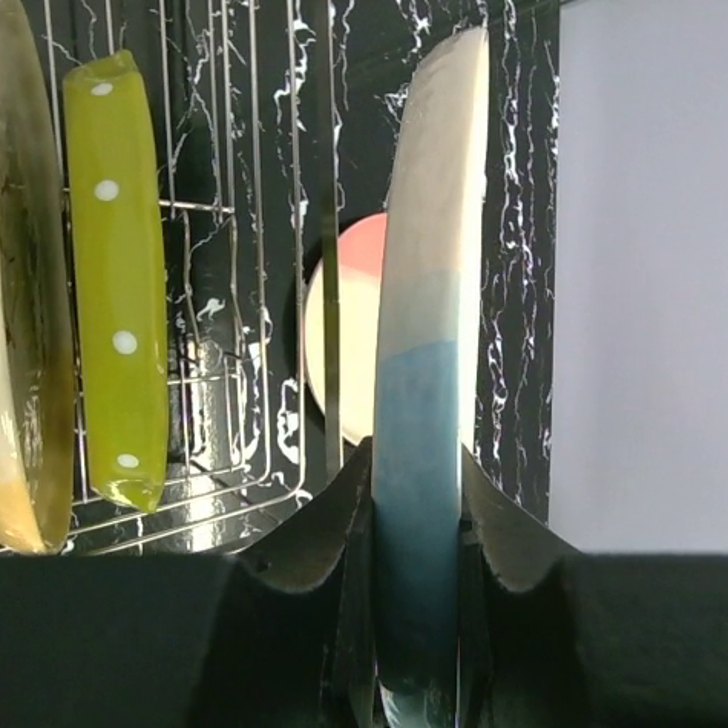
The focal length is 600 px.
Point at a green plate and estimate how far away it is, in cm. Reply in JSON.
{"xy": [120, 267], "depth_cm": 18.6}
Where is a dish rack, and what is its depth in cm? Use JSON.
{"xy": [235, 483], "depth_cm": 43.3}
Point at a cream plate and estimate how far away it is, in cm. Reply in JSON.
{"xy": [0, 276], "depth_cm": 15.1}
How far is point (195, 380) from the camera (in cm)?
40.4
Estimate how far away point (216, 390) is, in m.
0.42
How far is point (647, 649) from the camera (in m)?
0.03
